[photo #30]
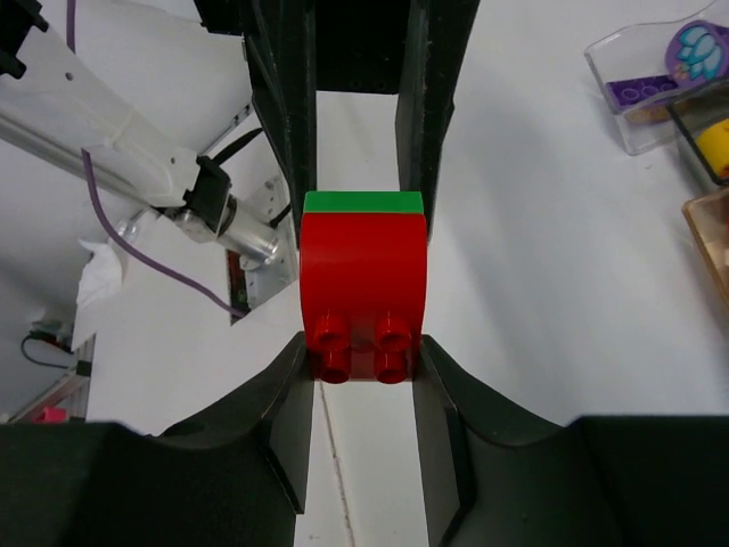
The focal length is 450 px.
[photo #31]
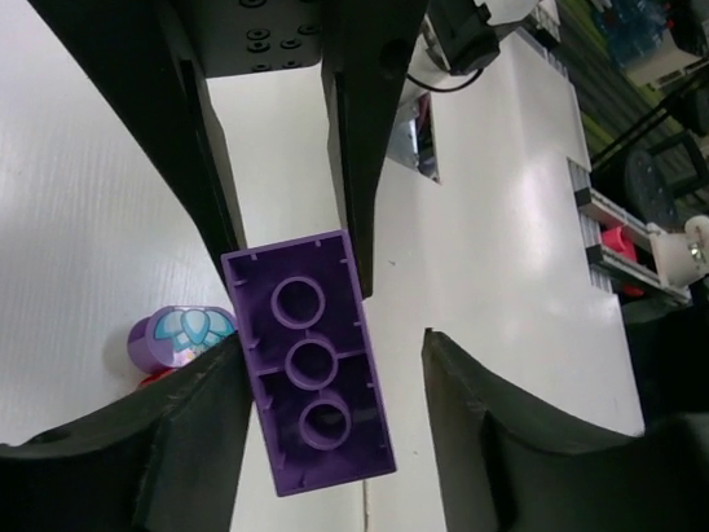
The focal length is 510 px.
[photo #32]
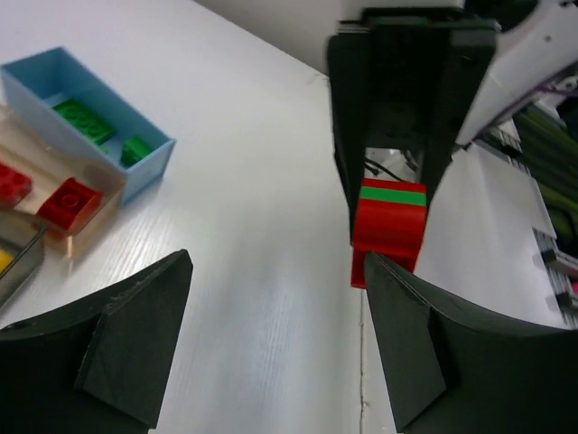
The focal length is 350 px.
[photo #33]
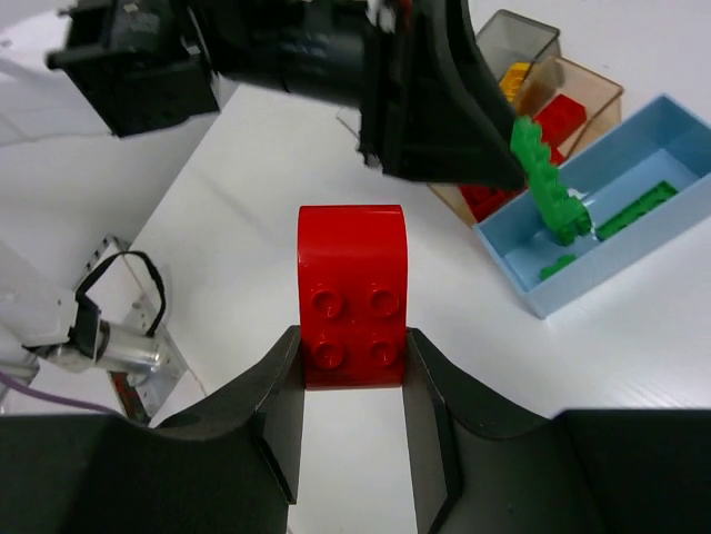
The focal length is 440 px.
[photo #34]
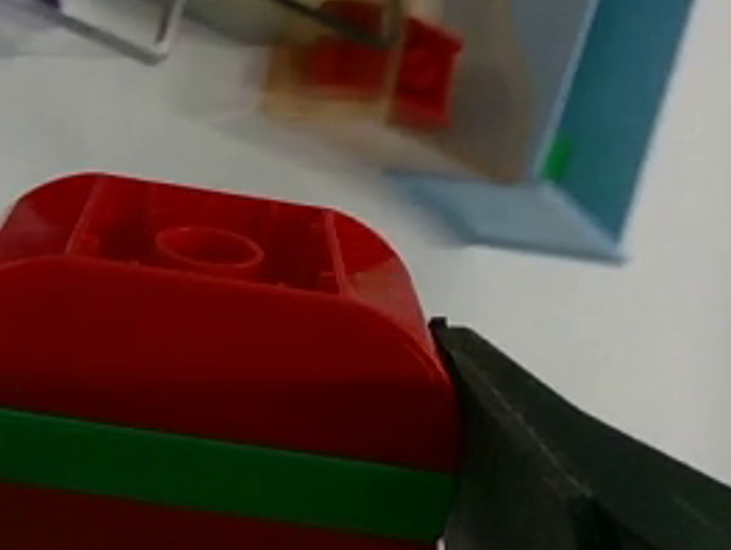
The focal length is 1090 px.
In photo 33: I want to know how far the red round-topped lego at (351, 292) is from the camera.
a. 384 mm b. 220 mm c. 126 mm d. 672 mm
c

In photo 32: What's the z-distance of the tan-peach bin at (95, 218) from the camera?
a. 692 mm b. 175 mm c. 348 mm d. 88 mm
c

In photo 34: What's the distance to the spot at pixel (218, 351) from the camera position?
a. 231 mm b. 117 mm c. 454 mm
b

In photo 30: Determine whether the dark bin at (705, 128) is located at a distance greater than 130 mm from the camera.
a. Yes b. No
a

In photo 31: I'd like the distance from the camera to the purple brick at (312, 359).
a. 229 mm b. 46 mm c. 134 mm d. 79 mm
c

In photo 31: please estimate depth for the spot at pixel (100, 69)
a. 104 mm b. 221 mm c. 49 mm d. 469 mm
a

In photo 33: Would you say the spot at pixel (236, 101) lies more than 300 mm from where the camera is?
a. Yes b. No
a

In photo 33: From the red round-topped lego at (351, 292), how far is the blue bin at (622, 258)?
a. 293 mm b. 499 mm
a

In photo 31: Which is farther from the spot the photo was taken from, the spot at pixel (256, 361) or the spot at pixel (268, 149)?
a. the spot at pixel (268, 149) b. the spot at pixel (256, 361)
a

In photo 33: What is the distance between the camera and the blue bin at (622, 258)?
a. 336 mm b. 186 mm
a

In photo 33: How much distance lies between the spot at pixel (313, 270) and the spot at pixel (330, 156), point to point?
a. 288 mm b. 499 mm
b

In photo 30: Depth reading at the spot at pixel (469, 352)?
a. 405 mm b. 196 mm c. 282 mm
a

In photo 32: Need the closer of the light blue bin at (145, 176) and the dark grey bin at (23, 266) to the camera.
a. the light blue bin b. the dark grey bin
b

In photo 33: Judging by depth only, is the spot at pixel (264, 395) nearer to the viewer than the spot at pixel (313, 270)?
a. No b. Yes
b

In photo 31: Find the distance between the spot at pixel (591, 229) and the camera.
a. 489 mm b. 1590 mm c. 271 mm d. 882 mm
d

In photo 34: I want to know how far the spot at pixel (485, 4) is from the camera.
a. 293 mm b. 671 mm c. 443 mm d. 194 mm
c

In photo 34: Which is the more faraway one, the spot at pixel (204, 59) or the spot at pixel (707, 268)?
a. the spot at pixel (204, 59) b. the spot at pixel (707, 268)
b

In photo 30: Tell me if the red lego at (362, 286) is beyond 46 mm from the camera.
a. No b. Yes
b

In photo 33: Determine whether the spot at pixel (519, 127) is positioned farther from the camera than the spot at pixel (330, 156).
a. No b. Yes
a

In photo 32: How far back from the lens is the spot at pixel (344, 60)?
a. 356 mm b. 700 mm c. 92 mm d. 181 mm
d

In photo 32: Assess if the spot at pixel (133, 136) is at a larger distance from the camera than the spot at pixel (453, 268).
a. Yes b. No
b

